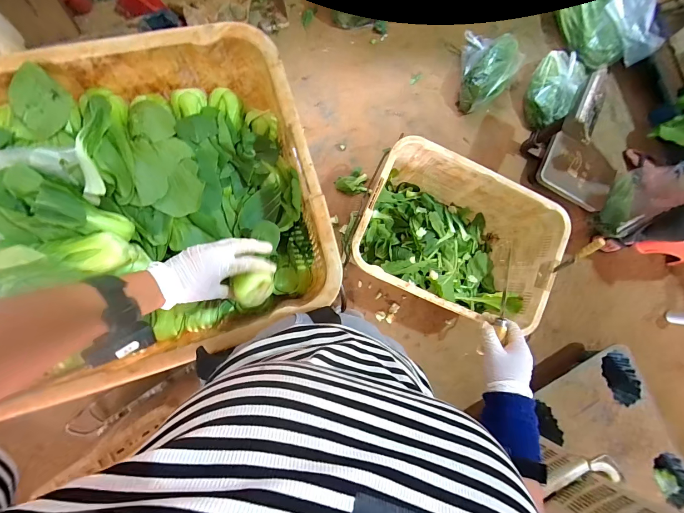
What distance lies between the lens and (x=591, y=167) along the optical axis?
1359mm

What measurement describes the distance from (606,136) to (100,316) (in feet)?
6.74

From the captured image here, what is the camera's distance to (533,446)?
1.284ft

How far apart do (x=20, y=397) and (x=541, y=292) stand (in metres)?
1.27

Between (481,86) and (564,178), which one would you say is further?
(564,178)

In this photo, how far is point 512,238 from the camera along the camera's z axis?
1316 millimetres

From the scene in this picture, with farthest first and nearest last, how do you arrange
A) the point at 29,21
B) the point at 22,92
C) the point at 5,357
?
the point at 29,21
the point at 22,92
the point at 5,357

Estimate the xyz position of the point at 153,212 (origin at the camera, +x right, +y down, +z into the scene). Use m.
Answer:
(-0.316, -0.075, 0.525)

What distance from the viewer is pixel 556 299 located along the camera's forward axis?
154.3cm

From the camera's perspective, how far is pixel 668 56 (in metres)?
1.38

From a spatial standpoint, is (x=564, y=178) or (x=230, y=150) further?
(x=564, y=178)

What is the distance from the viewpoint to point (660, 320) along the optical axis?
151.6 cm

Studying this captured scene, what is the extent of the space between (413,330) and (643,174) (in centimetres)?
128.8

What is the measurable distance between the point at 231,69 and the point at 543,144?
133.5 cm

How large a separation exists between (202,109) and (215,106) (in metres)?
0.02

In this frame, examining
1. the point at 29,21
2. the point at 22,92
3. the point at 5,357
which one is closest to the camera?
the point at 5,357

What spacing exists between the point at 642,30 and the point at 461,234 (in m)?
1.13

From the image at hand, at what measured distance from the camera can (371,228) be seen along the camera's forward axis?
1.27 metres

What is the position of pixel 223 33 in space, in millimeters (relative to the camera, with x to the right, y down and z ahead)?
(-183, -343, 482)

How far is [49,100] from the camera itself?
1.562ft

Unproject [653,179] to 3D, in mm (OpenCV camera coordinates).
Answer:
(1388, -342, 1398)

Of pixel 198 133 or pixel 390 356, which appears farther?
pixel 198 133

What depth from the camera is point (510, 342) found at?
46.6 cm
